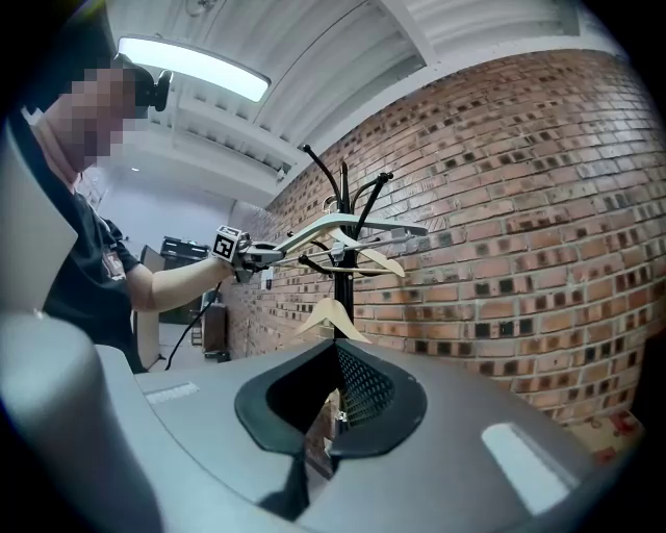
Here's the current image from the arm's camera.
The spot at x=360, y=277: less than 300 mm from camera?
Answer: No
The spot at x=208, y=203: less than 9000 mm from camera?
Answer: Yes
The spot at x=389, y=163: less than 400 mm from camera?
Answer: No
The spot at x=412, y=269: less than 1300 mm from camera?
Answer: Yes
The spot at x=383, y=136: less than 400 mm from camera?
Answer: No
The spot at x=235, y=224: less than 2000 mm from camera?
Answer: No
